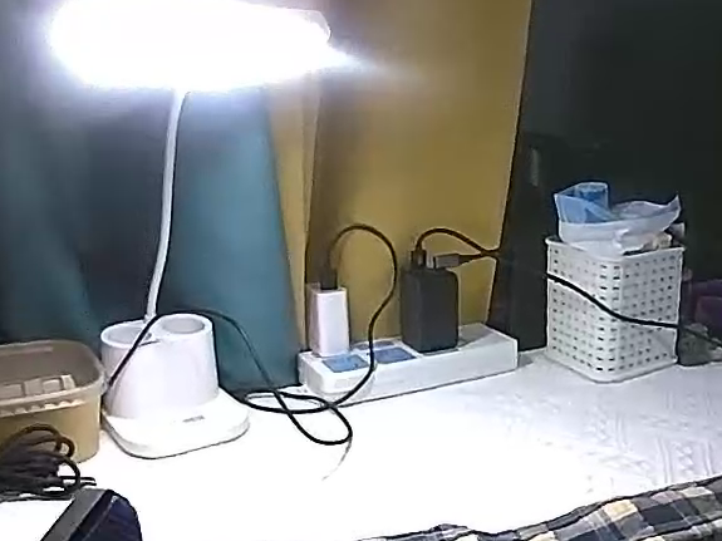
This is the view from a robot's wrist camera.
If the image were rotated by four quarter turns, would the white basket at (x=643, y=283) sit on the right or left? right
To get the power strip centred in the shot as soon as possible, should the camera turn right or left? right
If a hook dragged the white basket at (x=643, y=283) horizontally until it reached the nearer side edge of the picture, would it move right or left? right
